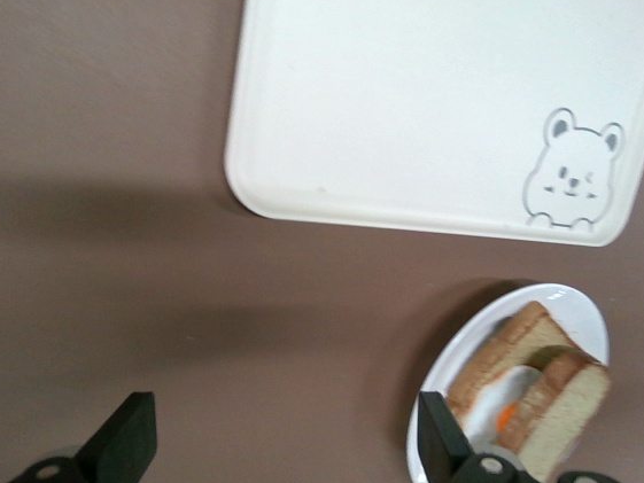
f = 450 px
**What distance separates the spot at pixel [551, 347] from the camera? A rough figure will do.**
It's roughly 15 in from the lens.

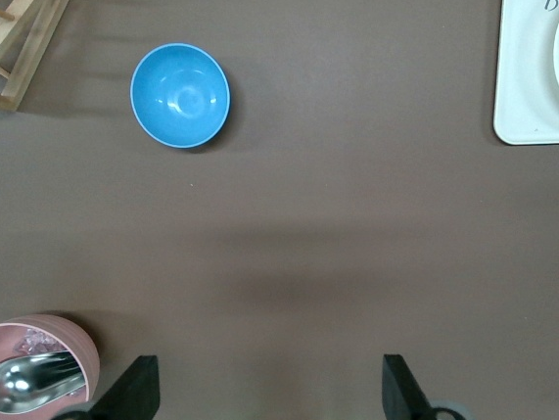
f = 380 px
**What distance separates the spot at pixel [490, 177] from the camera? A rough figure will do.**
It's roughly 22 in from the lens.

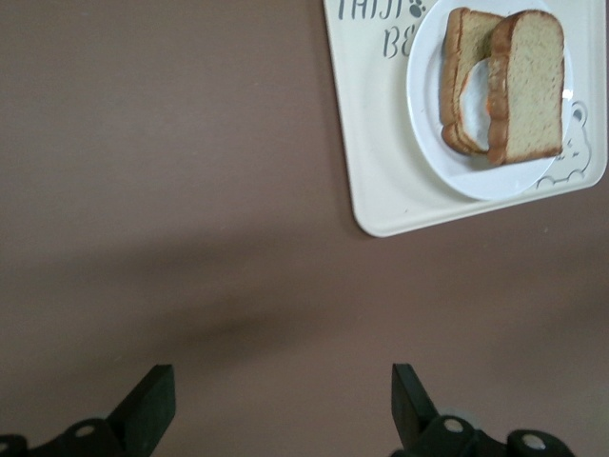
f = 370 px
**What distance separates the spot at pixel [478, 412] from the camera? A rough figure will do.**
It's roughly 18 in from the lens.

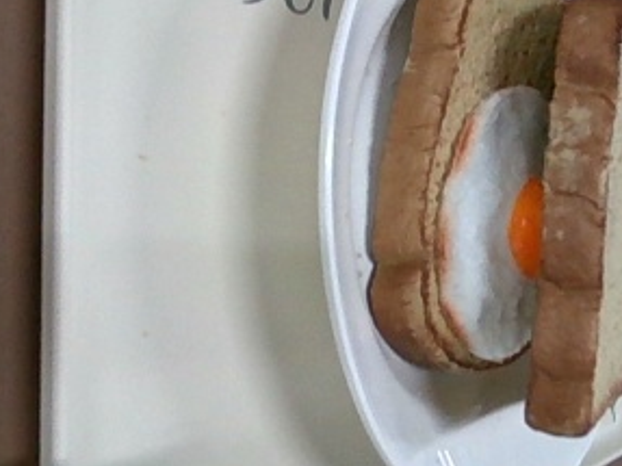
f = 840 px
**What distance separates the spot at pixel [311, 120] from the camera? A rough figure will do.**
It's roughly 10 in from the lens.

